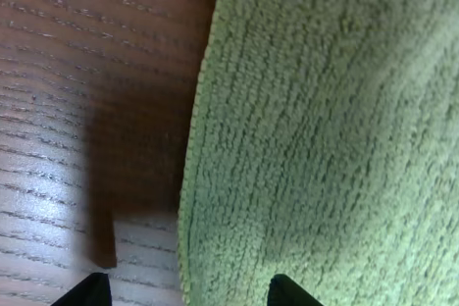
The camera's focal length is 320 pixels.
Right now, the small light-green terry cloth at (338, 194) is 59 mm from the gripper tips.
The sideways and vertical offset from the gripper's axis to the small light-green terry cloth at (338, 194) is 51 mm right and 21 mm up.
